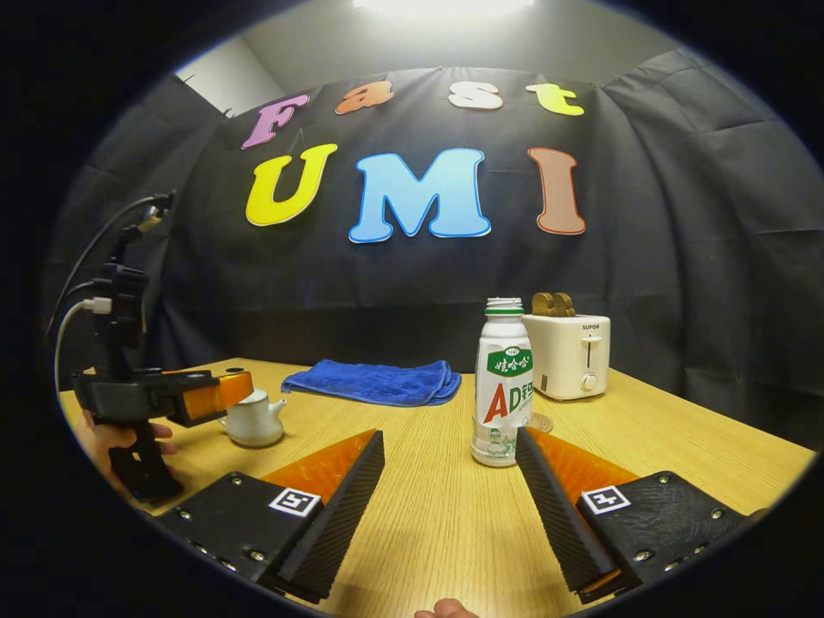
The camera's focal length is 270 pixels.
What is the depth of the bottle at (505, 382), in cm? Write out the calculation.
Actual size ≈ 5.6 cm
Edge pixels: (475, 380), (532, 384)
Size in pixels = √((532 − 475)² + (384 − 380)²) = 57 px
Distance from the camera = focal length × actual size ÷ size in pixels = 270 × 5.6 ÷ 57 = 26.5 cm
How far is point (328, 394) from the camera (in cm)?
47.5
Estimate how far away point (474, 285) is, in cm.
64.4
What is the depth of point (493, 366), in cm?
25.1
